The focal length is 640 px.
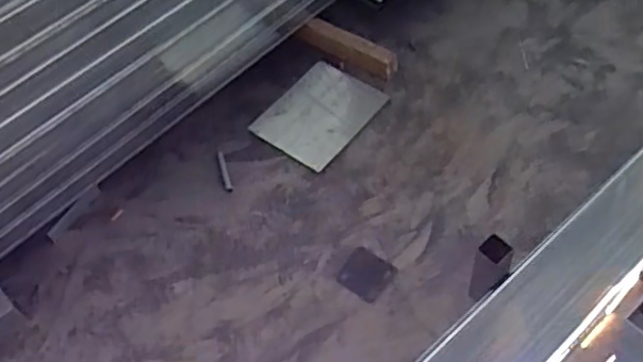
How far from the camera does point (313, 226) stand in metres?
1.50

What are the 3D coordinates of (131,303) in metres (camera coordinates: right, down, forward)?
(-0.423, 0.274, 1.426)

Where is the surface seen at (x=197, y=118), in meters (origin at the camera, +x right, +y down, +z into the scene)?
(-0.320, -0.161, 1.654)

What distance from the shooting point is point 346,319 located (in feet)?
4.46

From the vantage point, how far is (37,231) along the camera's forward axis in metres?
1.50

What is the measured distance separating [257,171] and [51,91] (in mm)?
513

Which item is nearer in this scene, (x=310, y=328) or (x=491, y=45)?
(x=310, y=328)

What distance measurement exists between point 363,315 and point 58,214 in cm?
75.6

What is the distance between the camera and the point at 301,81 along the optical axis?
171.6cm

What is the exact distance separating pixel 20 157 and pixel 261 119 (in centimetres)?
60.0

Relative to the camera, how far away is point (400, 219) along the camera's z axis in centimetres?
148.1

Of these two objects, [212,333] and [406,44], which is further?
[406,44]

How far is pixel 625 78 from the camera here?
5.528 feet

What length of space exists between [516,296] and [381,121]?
1296 mm

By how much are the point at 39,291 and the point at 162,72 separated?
1.900ft

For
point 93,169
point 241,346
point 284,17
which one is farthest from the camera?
point 284,17

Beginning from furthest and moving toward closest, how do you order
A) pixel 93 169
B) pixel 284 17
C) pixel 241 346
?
pixel 284 17
pixel 93 169
pixel 241 346

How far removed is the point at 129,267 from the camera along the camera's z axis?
1.48 meters

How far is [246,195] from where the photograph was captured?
1.57 metres

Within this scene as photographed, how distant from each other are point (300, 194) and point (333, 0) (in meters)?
0.61

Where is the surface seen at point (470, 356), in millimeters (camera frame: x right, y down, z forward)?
(85, 100, 365)

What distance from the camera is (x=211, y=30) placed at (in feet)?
5.02

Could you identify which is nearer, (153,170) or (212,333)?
(212,333)
